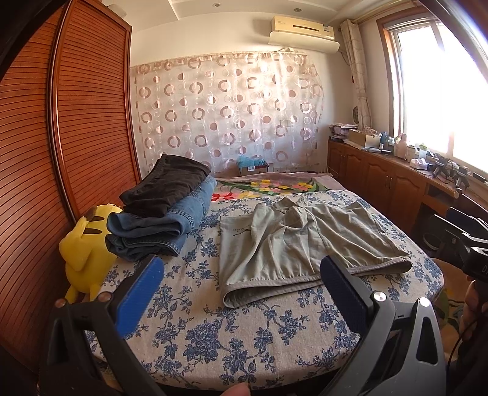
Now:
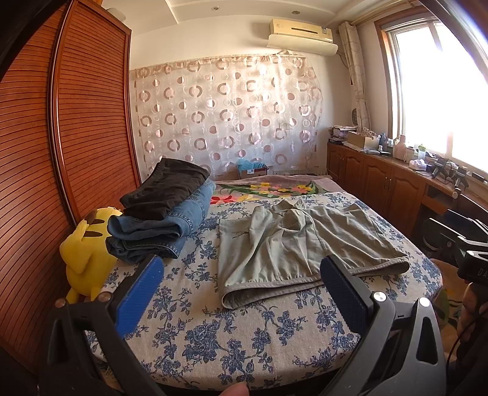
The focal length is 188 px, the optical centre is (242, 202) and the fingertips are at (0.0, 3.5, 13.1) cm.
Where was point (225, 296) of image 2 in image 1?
[227, 294]
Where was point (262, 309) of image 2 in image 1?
[264, 308]
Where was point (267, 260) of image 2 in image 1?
[269, 258]
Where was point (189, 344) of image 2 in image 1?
[190, 344]
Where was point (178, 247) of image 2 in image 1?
[178, 244]
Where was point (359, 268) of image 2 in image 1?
[361, 267]
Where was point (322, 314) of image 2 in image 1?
[325, 313]
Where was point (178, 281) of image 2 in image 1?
[179, 279]
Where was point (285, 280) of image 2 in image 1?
[287, 278]
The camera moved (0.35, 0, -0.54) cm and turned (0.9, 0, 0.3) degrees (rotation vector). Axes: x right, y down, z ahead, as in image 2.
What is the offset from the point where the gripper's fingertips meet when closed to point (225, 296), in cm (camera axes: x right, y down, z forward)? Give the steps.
Match in image 1: (227, 294)
Lens distortion: small
With the camera's turn undone = (227, 294) rotated by (-0.9, 0, -0.3) degrees = (227, 298)
Disparity in x = 227 - 225 = 2 px, too small to triangulate
Depth ≈ 25.7 cm
Right of the camera ≈ -2.5 cm
Down from the camera ≈ 14.2 cm
Offset = (right, down, depth) - fingertips = (-2.5, 14.2, 25.7) - (0.0, 3.5, 13.1) = (-2.5, 10.7, 12.6) cm
Would the fingertips close on that exact spot? no
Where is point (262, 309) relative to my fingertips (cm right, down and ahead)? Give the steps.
Match in image 1: (264, 308)
Lens distortion: too large to triangulate
Depth ≈ 23.9 cm
Right of the camera ≈ 2.8 cm
Down from the camera ≈ 15.7 cm
Offset = (right, down, depth) - fingertips = (2.8, 15.7, 23.9) - (0.0, 3.5, 13.1) = (2.8, 12.2, 10.8) cm
Would the fingertips close on that exact spot? no
